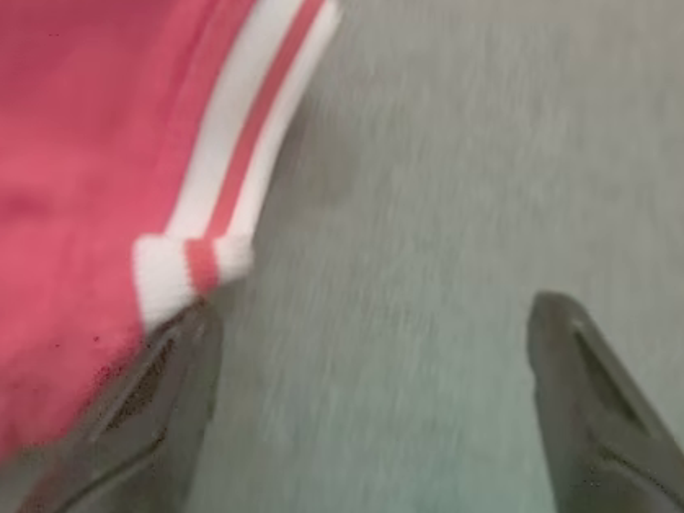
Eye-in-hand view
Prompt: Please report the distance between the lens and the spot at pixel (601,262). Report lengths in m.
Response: 0.173 m from the camera.

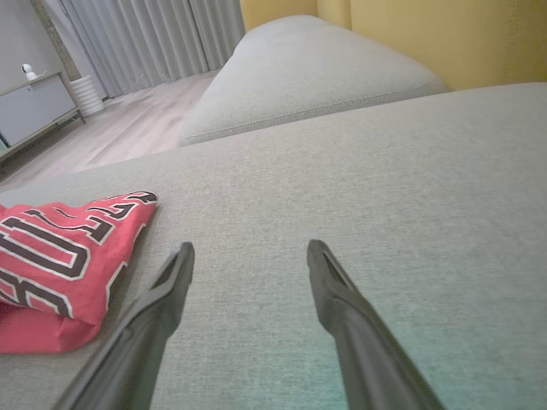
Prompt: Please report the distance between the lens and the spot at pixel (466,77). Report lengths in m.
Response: 0.534 m from the camera.

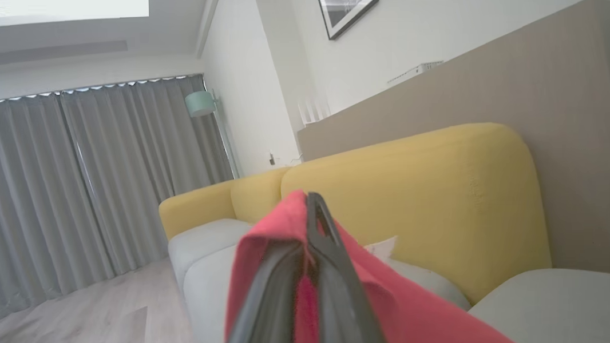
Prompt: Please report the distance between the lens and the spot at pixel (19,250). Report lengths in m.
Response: 2.573 m from the camera.

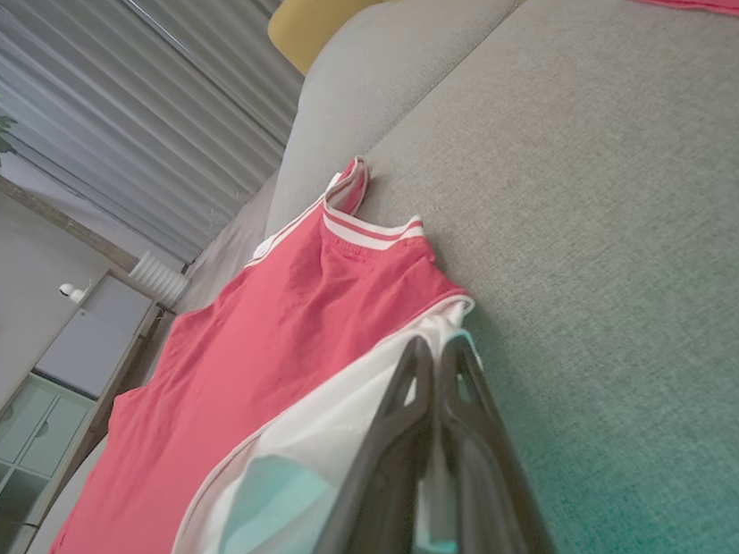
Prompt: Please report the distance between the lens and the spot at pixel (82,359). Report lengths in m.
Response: 2.447 m from the camera.

